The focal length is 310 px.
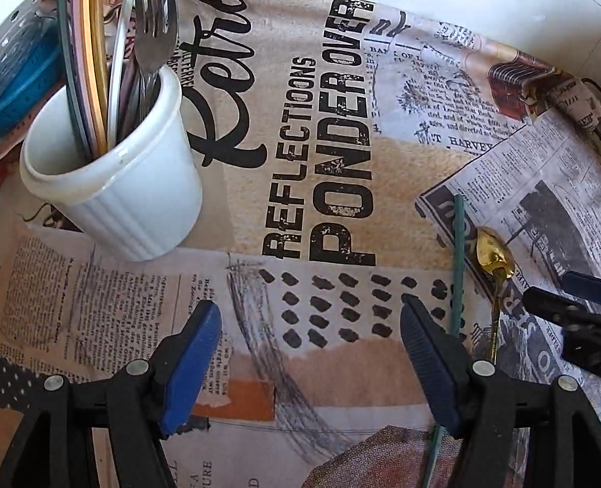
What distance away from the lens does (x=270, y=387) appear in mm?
159

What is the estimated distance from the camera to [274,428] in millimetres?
149

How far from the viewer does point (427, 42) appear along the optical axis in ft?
0.91

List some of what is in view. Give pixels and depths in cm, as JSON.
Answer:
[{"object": "fork", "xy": [153, 14], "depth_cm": 10.7}, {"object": "white cup", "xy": [127, 182], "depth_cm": 11.7}]

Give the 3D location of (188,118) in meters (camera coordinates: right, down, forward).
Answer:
(-0.093, -0.103, 0.233)

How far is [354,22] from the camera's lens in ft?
0.86

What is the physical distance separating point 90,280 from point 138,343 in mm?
56

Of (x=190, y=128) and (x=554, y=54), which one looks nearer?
(x=190, y=128)

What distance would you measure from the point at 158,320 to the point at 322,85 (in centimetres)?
23.1

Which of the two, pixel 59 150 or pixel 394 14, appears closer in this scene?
pixel 59 150

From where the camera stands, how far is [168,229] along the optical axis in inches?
6.65

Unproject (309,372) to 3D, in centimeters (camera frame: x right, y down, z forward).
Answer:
(0.4, 7.1, 16.4)

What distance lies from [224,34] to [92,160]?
0.23m

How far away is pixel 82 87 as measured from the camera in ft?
0.41

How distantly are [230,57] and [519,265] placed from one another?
32.0 cm

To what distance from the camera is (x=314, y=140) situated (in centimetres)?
22.9

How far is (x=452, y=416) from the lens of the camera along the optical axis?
0.215ft

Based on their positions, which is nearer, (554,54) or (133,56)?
(133,56)
